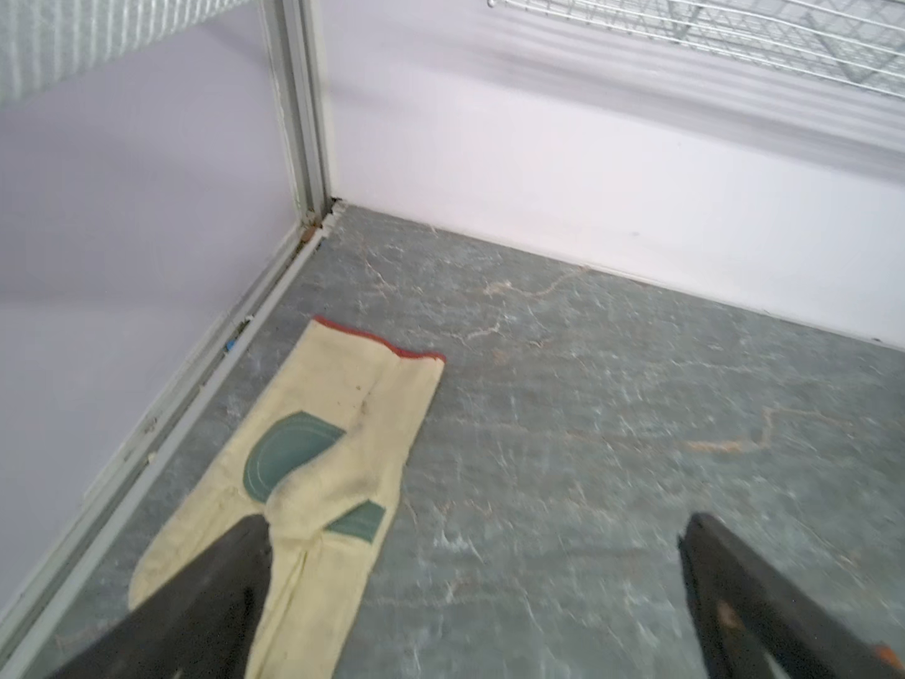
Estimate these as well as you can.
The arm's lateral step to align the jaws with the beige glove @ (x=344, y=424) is 10 cm to the left.
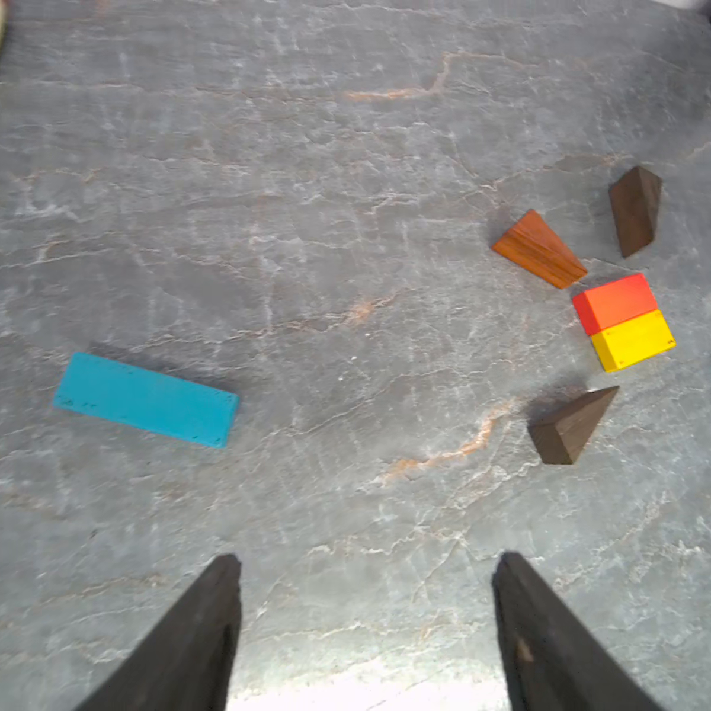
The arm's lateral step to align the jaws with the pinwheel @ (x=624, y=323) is 20 cm to the right.
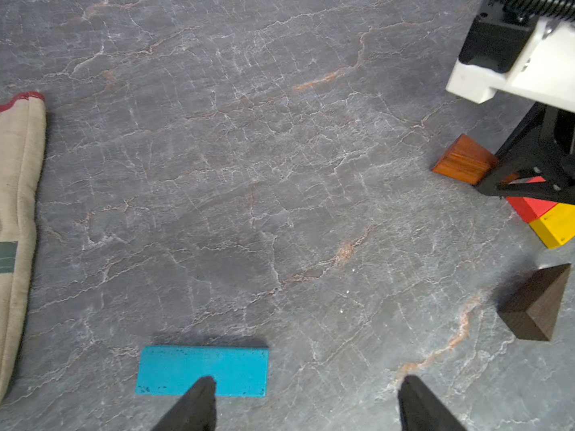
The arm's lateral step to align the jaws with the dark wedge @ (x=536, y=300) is 18 cm to the right.
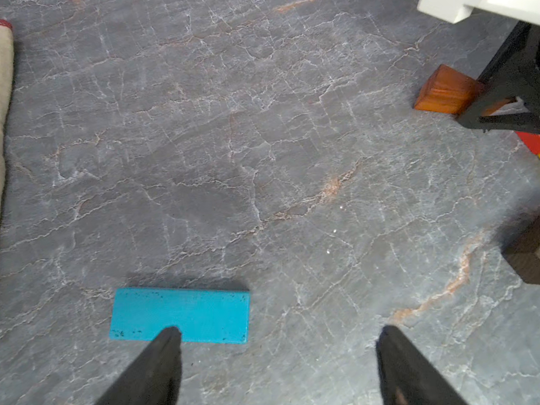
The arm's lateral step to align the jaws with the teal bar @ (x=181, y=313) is 6 cm to the left.
